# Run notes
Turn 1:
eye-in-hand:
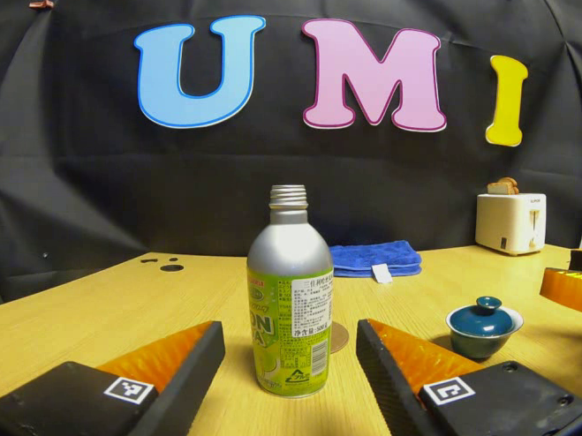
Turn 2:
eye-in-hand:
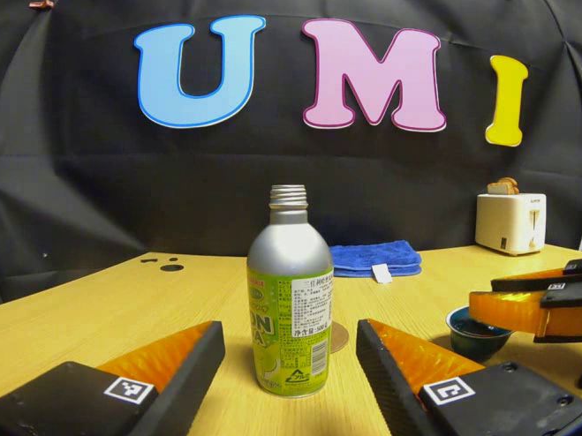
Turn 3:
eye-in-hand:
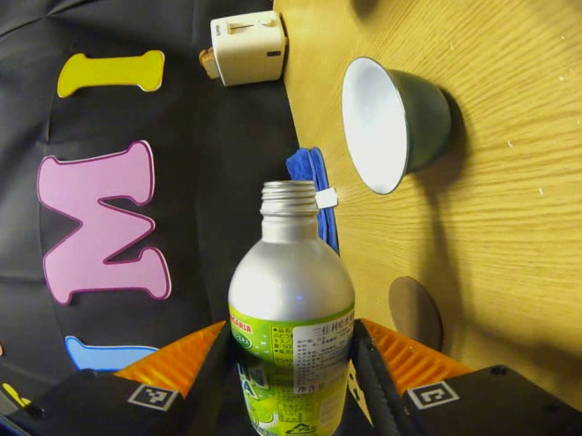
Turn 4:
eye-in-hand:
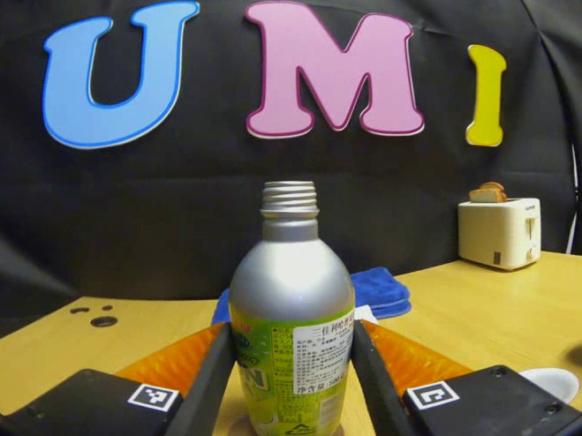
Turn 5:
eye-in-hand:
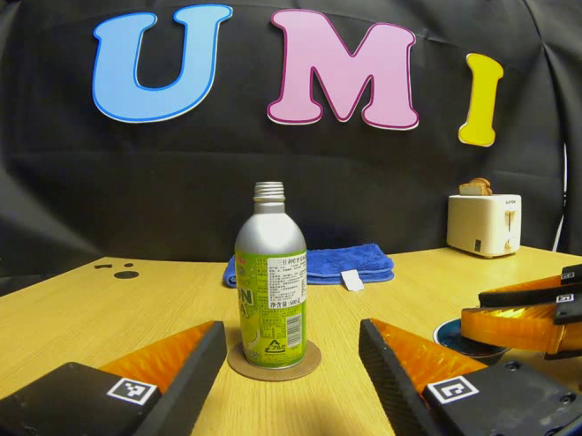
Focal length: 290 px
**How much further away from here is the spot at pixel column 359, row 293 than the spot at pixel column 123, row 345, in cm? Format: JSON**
{"estimate_cm": 19.0}

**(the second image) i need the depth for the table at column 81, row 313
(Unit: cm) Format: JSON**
{"estimate_cm": 31.7}

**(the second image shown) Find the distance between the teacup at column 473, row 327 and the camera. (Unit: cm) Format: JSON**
{"estimate_cm": 22.5}

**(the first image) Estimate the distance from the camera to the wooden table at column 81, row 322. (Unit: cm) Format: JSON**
{"estimate_cm": 29.6}

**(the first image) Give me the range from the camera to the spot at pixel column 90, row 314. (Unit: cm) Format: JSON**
{"estimate_cm": 32.3}

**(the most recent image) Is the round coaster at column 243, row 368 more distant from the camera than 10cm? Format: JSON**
{"estimate": true}

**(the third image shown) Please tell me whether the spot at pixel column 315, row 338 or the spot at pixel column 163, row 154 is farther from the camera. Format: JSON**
{"estimate": "spot at pixel column 163, row 154"}

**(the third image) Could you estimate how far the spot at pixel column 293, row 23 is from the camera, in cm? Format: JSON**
{"estimate_cm": 43.0}

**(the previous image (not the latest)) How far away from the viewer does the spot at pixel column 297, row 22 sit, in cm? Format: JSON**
{"estimate_cm": 40.2}

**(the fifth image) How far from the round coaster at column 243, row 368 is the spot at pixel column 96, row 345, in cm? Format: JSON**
{"estimate_cm": 18.4}

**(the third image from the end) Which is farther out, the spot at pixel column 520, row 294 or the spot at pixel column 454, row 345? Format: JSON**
{"estimate": "spot at pixel column 454, row 345"}

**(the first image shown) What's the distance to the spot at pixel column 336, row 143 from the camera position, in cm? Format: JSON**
{"estimate_cm": 60.1}

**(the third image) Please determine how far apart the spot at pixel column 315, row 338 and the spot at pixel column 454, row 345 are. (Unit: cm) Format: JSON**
{"estimate_cm": 15.4}

